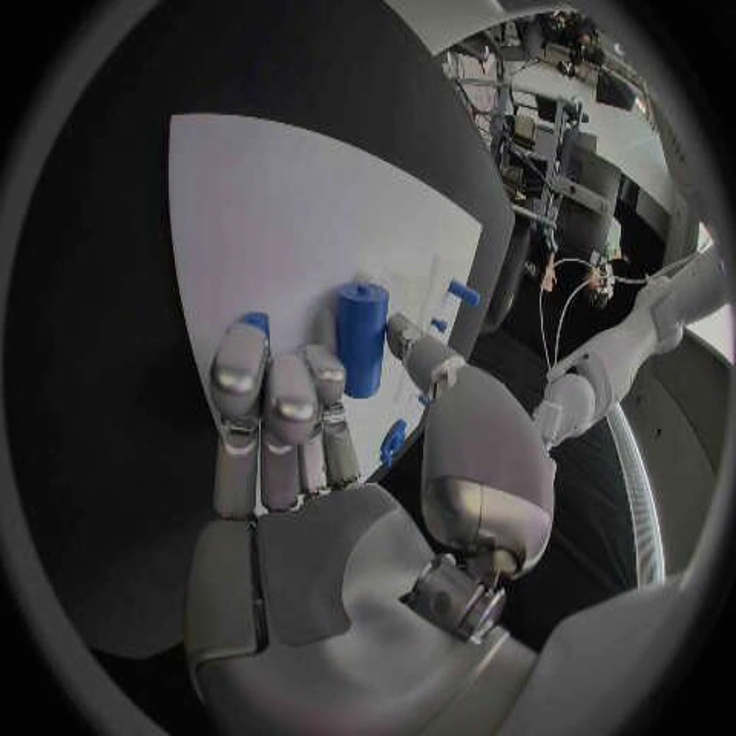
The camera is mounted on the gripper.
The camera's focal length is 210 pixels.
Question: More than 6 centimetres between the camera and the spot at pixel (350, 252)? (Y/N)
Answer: Y.

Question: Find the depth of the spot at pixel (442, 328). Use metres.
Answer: Roughly 0.245 metres.

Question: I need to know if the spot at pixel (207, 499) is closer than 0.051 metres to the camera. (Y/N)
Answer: N.

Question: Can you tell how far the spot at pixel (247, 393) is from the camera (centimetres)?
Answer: Roughly 6.2 centimetres.

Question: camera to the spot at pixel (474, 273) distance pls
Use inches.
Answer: Roughly 13.4 inches.

